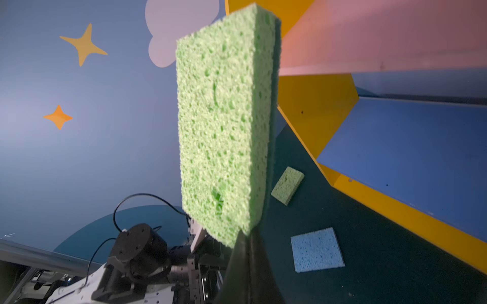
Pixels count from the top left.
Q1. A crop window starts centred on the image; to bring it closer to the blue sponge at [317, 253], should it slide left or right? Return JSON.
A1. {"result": "right"}

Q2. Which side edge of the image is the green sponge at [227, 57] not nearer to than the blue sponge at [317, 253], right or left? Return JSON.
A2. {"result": "right"}

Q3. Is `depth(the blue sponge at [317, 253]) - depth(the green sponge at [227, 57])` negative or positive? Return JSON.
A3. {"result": "positive"}

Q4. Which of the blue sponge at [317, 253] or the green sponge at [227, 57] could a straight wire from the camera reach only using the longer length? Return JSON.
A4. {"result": "the blue sponge"}

